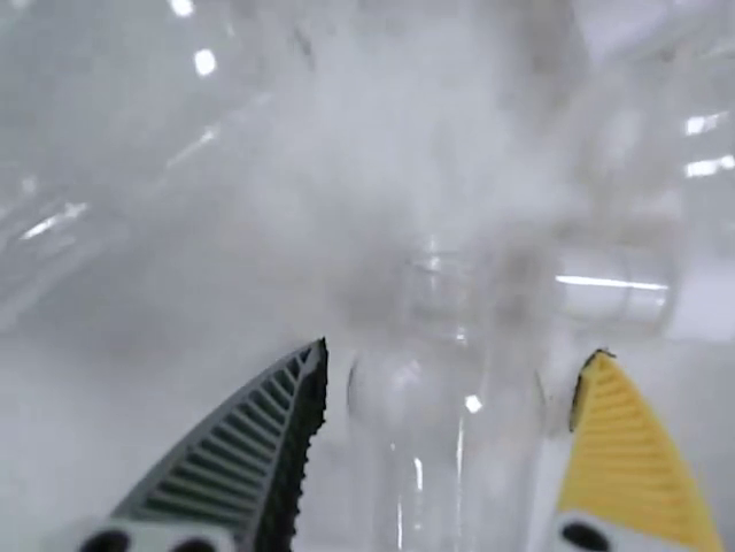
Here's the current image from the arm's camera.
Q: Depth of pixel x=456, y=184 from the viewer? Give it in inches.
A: 4.6
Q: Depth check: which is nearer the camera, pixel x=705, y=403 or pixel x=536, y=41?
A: pixel x=536, y=41
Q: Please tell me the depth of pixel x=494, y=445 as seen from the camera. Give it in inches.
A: 5.7
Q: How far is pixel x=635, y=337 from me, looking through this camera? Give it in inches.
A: 5.2
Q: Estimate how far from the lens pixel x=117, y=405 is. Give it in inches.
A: 5.5
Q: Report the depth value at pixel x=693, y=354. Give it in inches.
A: 5.3
